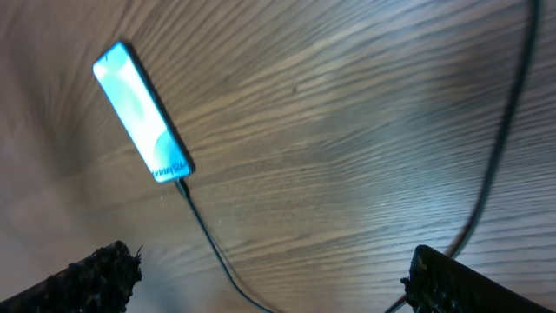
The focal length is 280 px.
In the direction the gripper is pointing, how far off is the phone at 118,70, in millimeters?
That'd be 240 millimeters.
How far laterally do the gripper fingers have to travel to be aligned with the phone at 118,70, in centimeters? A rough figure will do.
About 17 centimeters left, I think.
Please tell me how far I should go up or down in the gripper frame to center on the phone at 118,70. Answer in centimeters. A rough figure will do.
Go 3 centimeters up.
